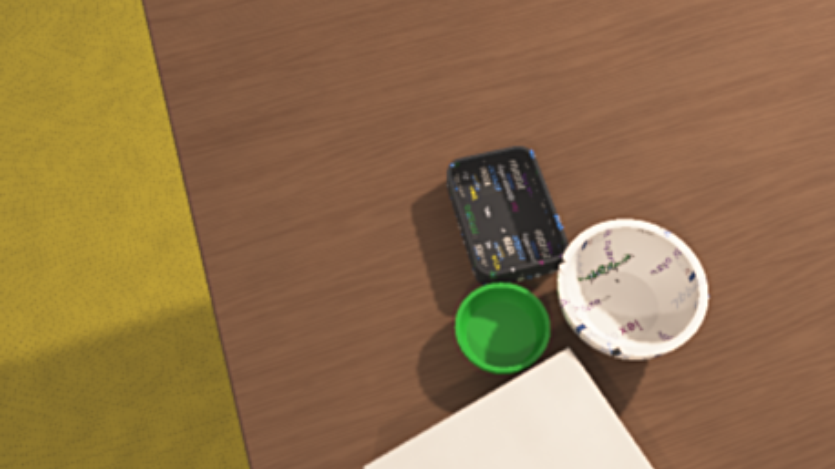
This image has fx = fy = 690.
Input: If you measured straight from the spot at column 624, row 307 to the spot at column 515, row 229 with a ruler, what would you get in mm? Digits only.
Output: 91
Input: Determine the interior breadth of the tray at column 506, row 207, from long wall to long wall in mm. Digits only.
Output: 58
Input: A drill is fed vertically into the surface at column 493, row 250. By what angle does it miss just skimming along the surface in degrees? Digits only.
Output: 90
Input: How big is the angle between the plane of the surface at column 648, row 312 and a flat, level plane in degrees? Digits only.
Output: 2
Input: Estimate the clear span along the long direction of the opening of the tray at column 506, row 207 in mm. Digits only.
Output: 87
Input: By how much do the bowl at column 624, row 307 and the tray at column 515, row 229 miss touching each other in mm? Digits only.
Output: 6
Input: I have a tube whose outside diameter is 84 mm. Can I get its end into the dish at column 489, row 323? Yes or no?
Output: No
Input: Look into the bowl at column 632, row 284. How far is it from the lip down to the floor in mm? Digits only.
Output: 31
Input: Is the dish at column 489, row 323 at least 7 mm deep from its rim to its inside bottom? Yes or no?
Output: Yes
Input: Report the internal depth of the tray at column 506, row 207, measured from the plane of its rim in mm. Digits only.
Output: 16
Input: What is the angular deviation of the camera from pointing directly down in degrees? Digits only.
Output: 29
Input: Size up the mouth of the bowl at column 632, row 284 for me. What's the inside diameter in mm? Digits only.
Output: 80
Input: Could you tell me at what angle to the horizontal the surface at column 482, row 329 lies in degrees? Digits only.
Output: 0
